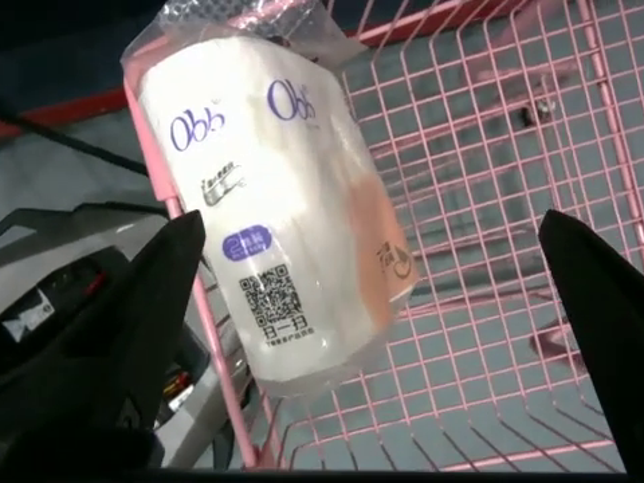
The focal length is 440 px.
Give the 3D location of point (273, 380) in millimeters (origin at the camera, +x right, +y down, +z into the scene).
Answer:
(-24, 66, 208)

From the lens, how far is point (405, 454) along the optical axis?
949mm

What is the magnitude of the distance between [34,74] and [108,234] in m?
0.39

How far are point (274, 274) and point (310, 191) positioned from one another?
0.136 feet

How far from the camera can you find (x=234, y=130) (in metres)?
0.19

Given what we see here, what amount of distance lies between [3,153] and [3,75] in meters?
0.16

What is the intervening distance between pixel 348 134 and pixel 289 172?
0.07 meters

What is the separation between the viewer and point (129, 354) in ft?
0.27

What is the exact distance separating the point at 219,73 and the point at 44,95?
845 mm

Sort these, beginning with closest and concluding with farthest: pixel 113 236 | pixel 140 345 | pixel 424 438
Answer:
pixel 140 345, pixel 113 236, pixel 424 438

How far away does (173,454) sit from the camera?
2.407 ft

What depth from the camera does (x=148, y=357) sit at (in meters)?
0.09

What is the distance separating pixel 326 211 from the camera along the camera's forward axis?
0.20m

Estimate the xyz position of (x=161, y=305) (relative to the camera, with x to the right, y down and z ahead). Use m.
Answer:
(-0.035, 0.014, 0.097)

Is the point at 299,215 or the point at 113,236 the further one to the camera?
the point at 113,236

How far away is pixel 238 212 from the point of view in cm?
19.5

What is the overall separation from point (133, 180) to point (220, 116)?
790 mm

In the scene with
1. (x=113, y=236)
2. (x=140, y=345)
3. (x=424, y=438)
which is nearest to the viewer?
(x=140, y=345)

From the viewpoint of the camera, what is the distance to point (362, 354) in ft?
0.68

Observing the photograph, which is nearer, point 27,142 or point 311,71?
point 311,71

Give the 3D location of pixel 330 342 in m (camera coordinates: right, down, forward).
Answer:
(0.003, 0.047, 0.199)

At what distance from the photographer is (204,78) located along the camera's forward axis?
193 mm
